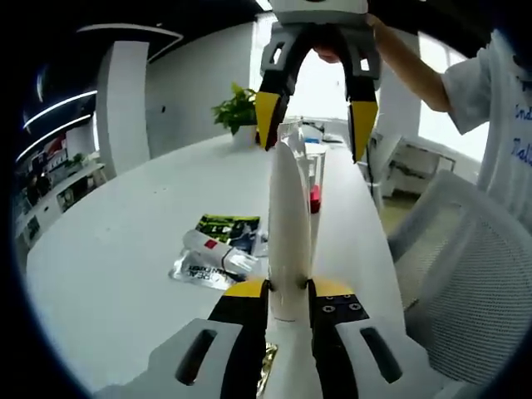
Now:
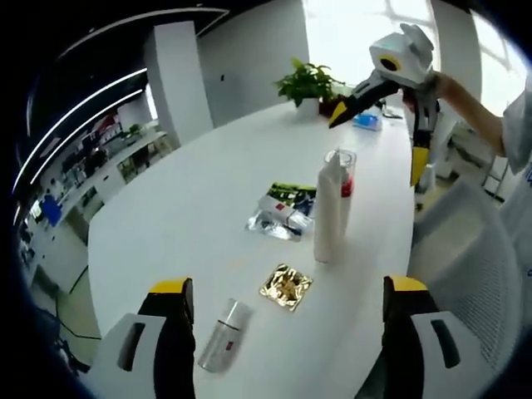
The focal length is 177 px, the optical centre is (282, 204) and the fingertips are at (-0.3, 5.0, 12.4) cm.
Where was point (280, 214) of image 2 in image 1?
[212, 255]
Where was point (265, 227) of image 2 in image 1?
[195, 274]
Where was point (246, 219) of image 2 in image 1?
[170, 264]
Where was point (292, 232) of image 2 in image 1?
[232, 278]
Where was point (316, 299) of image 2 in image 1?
[289, 375]
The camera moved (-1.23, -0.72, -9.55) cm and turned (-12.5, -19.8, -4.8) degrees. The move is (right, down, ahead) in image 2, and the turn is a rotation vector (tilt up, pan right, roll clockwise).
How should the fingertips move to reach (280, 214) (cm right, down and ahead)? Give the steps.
Match in image 1: (212, 255)
Lens distortion: small
With the camera's turn undone = (212, 255) rotated by (12.5, 19.8, 4.8) degrees = (276, 210)
Shift in x = 276 - 280 = -4 px, too small to triangulate
Depth ~ 33.2 cm
Right of the camera = (x - centre x) * depth / focal length = (280 - 282) * 33.2 / 177 = -0.4 cm
Down from the camera = (y - centre y) * depth / focal length = (214 - 204) * 33.2 / 177 = 1.9 cm
From the fingertips = (right, down, depth) - fingertips = (-0.4, 1.9, 33.2) - (-0.3, 5.0, 12.4) = (-0.1, -3.1, 20.8) cm
Between the fingers? no
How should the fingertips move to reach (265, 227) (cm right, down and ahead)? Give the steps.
Match in image 1: (195, 274)
Lens distortion: too large to triangulate
Depth ~ 35.1 cm
Right of the camera = (x - centre x) * depth / focal length = (265 - 282) * 35.1 / 177 = -3.4 cm
Down from the camera = (y - centre y) * depth / focal length = (227 - 204) * 35.1 / 177 = 4.6 cm
From the fingertips = (right, down, depth) - fingertips = (-3.4, 4.6, 35.1) - (-0.3, 5.0, 12.4) = (-3.1, -0.4, 22.7) cm
Between the fingers? no
